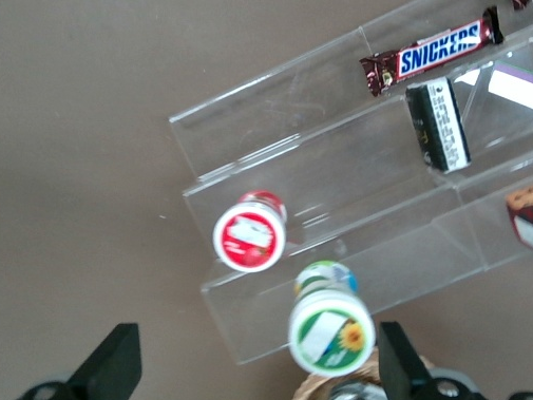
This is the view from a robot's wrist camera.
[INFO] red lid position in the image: (249, 232)
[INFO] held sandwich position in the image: Not in the image.
